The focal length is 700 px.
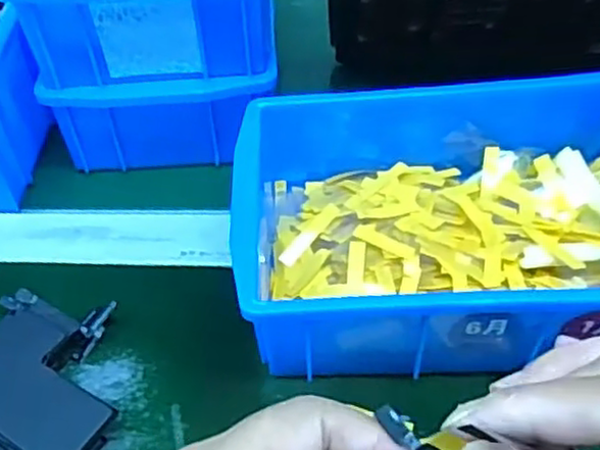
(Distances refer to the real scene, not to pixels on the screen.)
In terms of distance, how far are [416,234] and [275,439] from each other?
0.595ft

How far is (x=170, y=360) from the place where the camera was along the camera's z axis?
33.1 centimetres

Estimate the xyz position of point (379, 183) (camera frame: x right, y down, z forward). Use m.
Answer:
(0.038, -0.019, 0.369)

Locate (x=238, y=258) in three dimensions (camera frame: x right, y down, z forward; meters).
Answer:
(-0.027, 0.015, 0.290)

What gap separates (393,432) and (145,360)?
17.4cm

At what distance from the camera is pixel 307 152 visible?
38.5cm

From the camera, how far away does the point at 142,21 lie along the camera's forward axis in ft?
1.177

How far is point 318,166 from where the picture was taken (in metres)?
0.393

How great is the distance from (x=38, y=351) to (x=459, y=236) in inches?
7.95

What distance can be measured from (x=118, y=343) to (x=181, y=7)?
6.59 inches

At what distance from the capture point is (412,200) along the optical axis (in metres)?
0.353

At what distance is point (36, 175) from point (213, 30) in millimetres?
154

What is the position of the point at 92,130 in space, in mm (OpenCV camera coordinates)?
(-121, -53, 402)

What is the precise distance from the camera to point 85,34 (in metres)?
0.359

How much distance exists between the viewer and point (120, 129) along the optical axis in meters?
0.403

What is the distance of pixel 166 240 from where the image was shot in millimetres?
384

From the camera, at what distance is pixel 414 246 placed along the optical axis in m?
0.334
